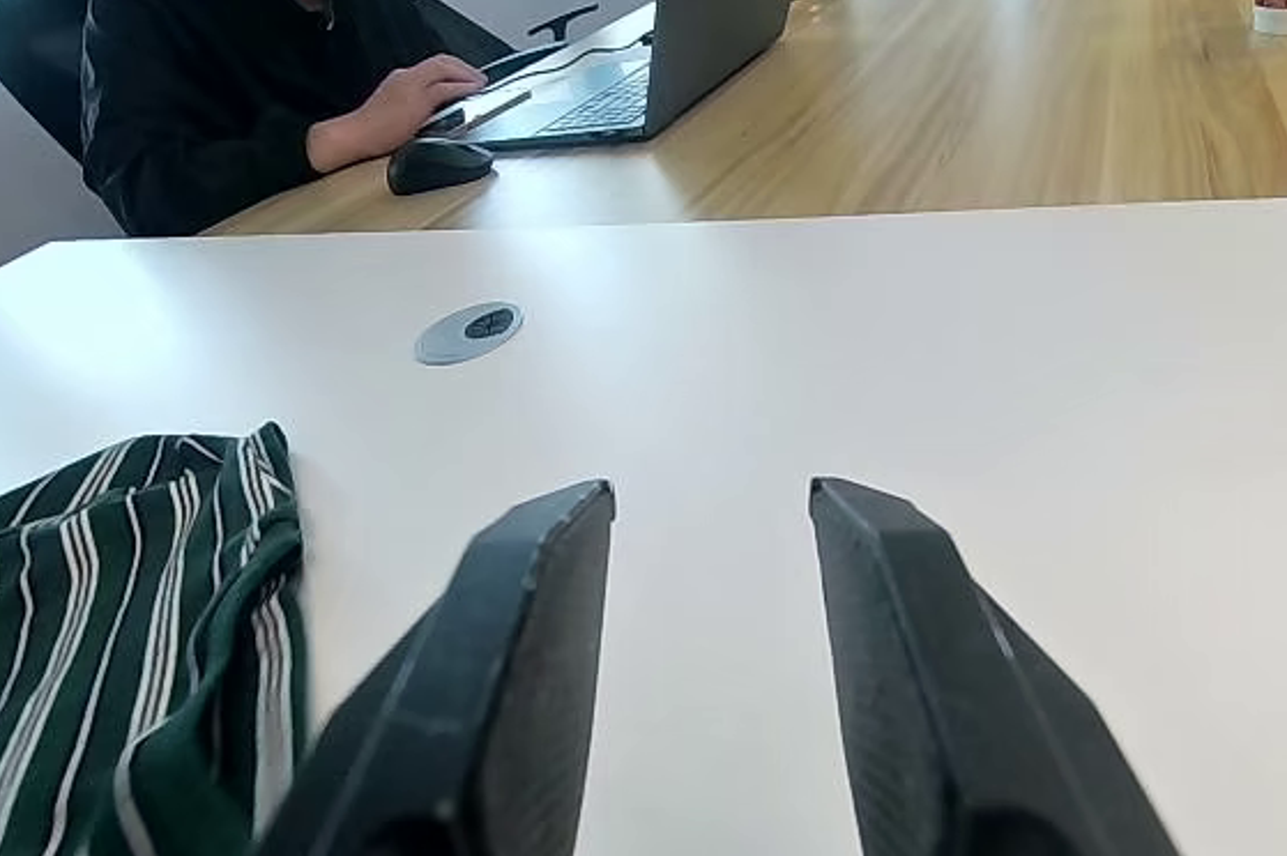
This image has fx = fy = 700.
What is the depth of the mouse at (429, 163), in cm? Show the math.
Physical size ≈ 9.5 cm
Edge pixels: (388, 171), (487, 152)
Size in pixels = √((487 − 388)² + (171 − 152)²) = 101 px
Distance from the camera = focal length × physical size / size in pixels = 700 × 9.5 / 101 = 65.8 cm
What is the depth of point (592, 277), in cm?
40.2
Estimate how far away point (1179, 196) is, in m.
0.33
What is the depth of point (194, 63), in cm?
82.1
